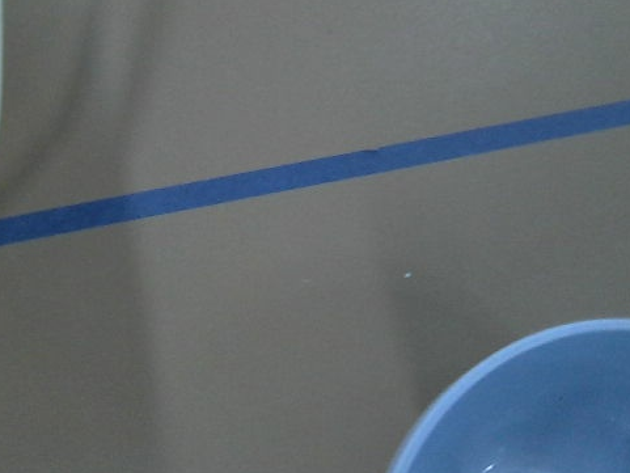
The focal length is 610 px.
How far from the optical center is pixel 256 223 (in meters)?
0.237

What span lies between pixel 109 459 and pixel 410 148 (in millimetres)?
165

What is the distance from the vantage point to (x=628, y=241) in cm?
24.9

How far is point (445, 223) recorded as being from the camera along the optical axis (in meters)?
0.244

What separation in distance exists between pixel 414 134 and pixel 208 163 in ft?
0.276

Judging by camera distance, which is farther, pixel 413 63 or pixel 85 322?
pixel 413 63

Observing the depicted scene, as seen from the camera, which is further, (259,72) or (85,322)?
(259,72)

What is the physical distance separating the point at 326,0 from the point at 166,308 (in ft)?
0.469

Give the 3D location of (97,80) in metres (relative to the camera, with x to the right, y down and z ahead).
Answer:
(-0.086, -0.061, 0.243)

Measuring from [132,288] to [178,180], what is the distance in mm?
45

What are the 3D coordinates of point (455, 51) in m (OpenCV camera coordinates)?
(0.059, -0.078, 0.260)

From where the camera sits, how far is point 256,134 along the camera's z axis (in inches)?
9.62

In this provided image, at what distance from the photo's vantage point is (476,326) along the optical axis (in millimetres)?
237

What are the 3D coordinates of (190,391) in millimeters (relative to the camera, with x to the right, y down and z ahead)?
(-46, 57, 223)

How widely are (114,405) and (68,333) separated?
3.1cm

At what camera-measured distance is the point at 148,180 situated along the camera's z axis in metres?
0.237

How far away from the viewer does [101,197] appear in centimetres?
23.4

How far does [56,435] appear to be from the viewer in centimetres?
21.7

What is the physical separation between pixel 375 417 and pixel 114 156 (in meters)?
0.141

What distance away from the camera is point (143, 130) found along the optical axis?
0.791 ft
